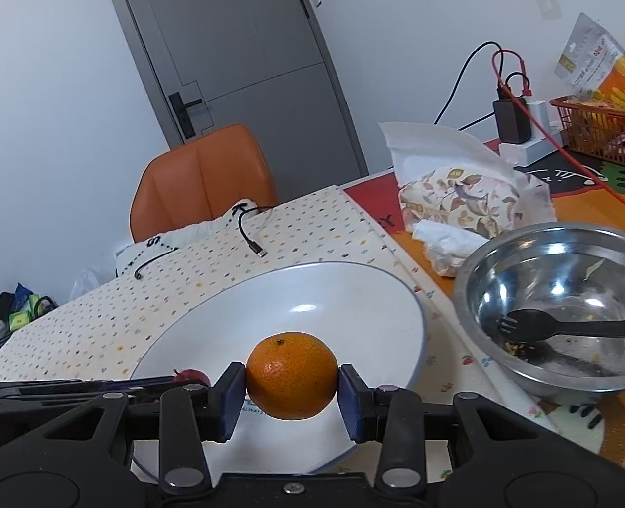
The depth of the point at (x=509, y=444) is 0.06 m.
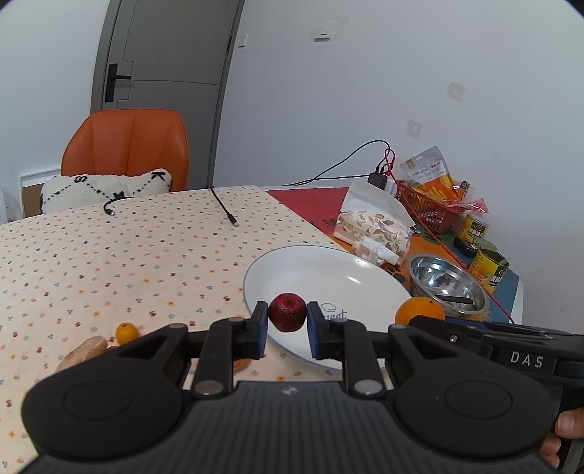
The depth of the point at (x=403, y=35) is 0.68 m.
